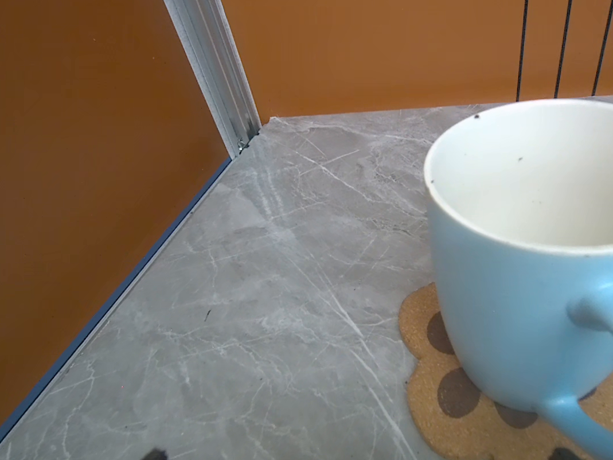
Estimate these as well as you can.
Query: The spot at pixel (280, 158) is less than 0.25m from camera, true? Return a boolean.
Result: false
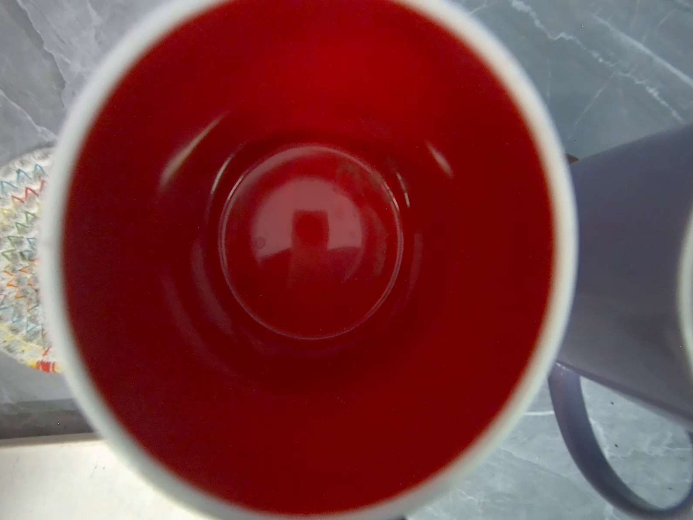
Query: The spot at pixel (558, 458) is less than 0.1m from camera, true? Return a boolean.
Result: false
